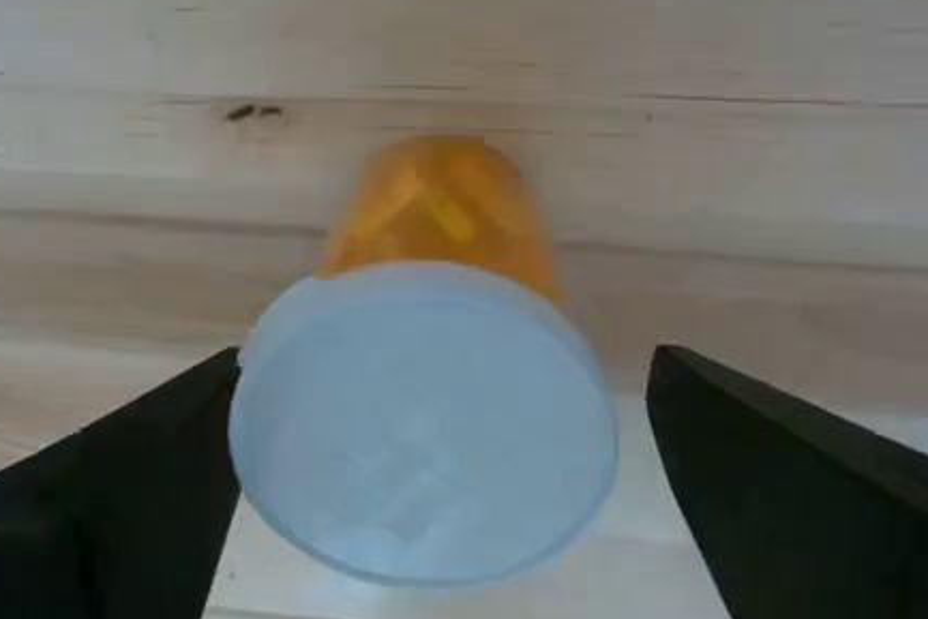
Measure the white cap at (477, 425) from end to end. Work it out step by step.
Actual span ≈ 4.4 cm
Opposite edges: (230, 425), (611, 425)
Span in pixels = 611 - 230 = 381 px
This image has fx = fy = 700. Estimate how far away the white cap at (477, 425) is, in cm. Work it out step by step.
Depth = focal length · actual span / span in pixels = 700 · 4.4 / 381 = 8.1 cm
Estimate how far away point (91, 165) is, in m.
0.14
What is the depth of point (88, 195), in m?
0.14
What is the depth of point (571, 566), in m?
0.18
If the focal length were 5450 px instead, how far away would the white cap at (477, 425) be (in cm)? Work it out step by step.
Depth = focal length · actual span / span in pixels = 5450 · 4.4 / 381 = 62.9 cm
